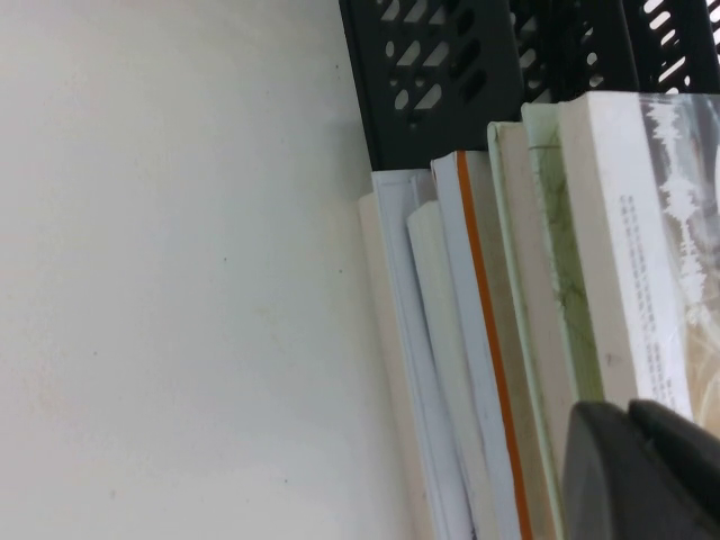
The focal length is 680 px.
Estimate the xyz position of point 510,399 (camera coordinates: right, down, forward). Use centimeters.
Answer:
(6.4, 5.0, 28.1)

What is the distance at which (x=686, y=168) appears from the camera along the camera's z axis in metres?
0.258

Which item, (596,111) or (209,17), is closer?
(596,111)

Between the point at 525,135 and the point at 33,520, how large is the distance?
0.232 m

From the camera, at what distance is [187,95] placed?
311mm

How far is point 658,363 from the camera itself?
0.763 feet

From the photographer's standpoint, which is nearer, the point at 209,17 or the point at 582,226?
the point at 582,226

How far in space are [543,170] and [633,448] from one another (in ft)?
0.592

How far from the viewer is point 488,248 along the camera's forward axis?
28.8cm

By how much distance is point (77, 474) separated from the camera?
0.854 ft

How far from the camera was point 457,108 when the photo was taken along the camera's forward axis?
0.308 meters

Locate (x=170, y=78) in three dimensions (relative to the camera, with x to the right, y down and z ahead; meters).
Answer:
(-0.083, -0.091, 0.308)

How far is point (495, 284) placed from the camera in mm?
287

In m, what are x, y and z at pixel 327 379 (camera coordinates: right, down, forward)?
(-0.013, 0.048, 0.324)

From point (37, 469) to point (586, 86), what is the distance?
1.030ft

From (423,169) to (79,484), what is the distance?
19.8cm

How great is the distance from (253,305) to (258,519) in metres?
0.093

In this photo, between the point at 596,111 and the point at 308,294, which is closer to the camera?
the point at 596,111

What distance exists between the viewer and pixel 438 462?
0.305m

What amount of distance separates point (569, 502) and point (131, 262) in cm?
22.0

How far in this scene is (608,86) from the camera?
1.148ft
